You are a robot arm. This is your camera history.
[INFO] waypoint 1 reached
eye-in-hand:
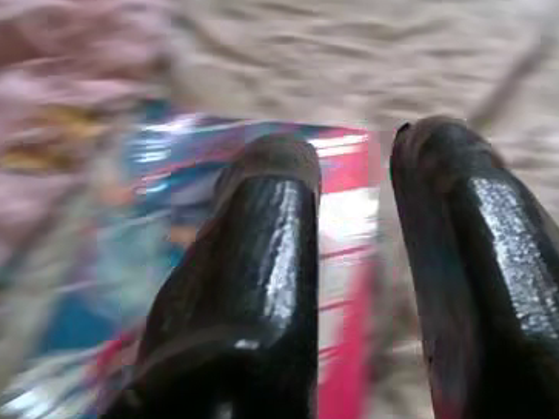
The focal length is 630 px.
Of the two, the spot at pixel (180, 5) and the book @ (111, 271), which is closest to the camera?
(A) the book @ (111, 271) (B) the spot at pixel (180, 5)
(A) the book @ (111, 271)

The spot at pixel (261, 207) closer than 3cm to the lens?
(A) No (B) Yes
(A) No

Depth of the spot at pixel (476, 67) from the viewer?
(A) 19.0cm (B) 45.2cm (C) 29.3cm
(B) 45.2cm

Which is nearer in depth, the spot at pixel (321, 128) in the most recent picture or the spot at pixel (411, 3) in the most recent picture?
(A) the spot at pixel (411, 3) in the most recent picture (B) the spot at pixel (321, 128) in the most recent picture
(B) the spot at pixel (321, 128) in the most recent picture

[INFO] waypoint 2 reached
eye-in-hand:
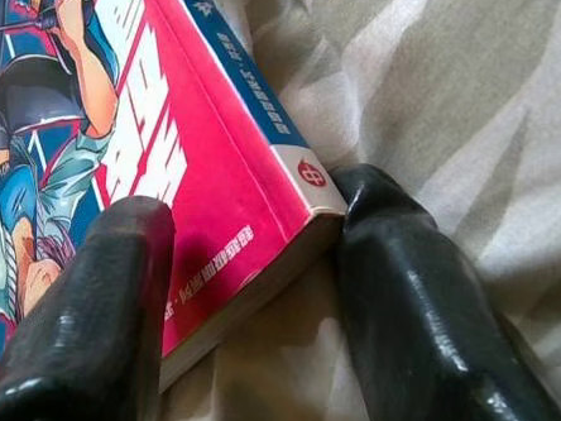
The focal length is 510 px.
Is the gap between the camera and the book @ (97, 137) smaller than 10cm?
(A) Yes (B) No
(B) No

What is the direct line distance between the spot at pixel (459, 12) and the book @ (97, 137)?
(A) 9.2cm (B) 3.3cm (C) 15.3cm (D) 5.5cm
(A) 9.2cm

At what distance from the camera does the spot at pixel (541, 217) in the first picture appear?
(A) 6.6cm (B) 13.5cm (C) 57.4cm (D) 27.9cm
(A) 6.6cm

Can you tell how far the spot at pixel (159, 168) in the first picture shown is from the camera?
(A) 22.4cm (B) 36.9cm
(B) 36.9cm

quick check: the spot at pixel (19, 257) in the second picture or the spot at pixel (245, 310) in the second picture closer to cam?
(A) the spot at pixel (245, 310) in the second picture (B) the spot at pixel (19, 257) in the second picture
(A) the spot at pixel (245, 310) in the second picture

